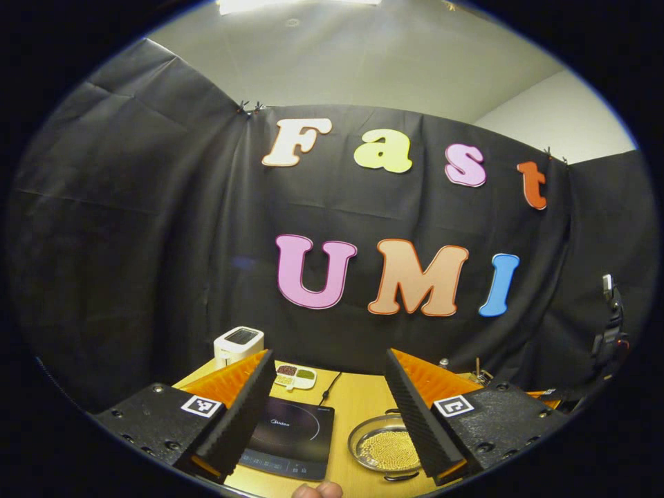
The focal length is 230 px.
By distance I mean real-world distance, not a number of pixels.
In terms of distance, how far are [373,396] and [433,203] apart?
0.796 meters

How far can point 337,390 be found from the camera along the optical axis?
0.624 metres

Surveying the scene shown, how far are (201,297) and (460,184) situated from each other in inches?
45.11

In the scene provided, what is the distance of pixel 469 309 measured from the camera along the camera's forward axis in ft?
2.203

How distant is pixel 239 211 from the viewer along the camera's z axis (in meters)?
0.850

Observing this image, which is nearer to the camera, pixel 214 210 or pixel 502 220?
pixel 502 220

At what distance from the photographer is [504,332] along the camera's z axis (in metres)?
0.630

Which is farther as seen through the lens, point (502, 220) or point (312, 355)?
point (312, 355)

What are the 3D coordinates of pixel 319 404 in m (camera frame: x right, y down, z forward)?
(-0.039, 0.543, 0.518)

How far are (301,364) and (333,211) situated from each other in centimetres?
71.9

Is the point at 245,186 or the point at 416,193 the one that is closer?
the point at 416,193

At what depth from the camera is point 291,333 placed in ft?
2.671

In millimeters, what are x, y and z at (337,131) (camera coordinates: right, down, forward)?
(22, -568, 822)

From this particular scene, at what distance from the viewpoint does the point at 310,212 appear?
31.21 inches

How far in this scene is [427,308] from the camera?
0.702 metres

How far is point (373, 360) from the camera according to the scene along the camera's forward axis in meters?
0.752

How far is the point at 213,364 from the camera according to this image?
2.048ft

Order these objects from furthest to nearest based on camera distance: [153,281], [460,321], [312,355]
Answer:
[312,355], [460,321], [153,281]

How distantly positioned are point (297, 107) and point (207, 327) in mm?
1260

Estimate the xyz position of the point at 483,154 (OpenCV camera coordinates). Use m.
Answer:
(0.618, -0.441, 0.665)

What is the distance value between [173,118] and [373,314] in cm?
113.0

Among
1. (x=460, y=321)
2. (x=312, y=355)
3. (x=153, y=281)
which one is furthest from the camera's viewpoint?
(x=312, y=355)

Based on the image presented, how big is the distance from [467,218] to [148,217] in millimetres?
1102
